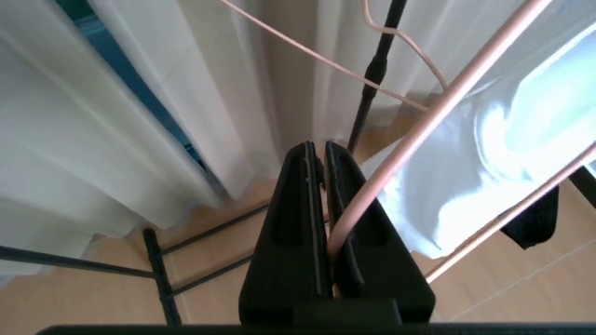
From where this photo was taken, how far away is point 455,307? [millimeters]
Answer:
1116 mm.
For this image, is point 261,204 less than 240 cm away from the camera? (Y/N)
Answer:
Y.
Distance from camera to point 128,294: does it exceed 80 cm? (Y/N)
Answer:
Y.
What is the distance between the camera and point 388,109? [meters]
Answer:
1.076 m.
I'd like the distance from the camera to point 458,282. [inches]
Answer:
45.5 in.
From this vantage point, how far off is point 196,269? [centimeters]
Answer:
119.6 cm.
